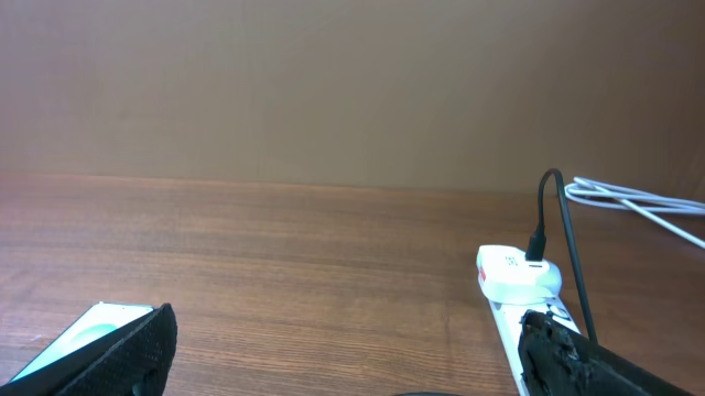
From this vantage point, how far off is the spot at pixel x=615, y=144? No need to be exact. The camera is 57cm from the spot at pixel x=615, y=144.
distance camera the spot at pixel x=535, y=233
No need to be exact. 34cm.
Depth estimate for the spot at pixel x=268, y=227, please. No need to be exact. Looks like 51cm.
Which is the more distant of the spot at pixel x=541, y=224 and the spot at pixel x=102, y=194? The spot at pixel x=102, y=194, by depth.
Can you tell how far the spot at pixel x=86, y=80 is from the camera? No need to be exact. Approximately 61cm.
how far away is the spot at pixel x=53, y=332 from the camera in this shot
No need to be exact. About 33cm.
